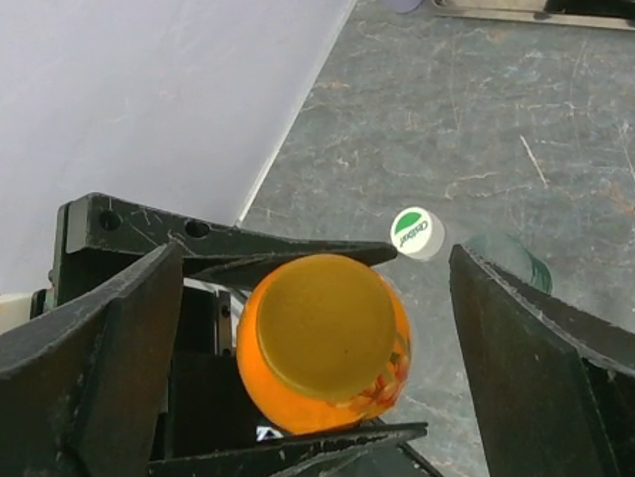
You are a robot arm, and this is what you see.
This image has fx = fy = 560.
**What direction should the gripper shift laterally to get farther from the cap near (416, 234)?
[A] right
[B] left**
[B]

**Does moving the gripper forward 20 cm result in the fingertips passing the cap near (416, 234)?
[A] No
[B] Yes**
[B]

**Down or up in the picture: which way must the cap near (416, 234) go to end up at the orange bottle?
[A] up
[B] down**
[B]

